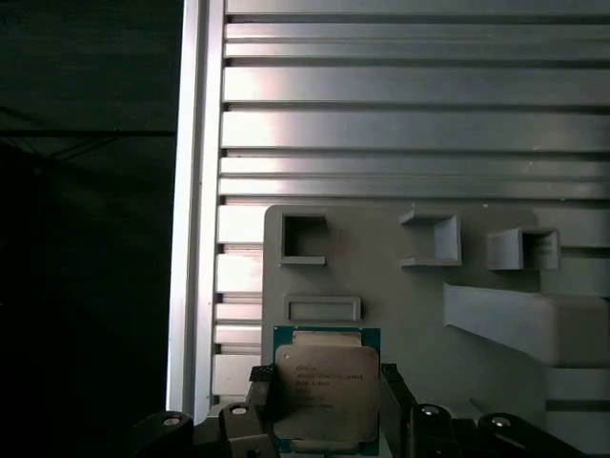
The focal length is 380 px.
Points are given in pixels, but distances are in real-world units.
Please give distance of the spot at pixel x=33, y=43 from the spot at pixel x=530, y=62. 151.4 centimeters
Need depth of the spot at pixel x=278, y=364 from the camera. 15.4 centimeters
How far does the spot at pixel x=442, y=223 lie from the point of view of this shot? 27.8 centimeters
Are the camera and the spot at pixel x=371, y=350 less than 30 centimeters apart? yep
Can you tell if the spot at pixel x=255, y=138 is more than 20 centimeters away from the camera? yep
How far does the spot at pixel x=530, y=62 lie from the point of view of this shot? 31.9 centimeters
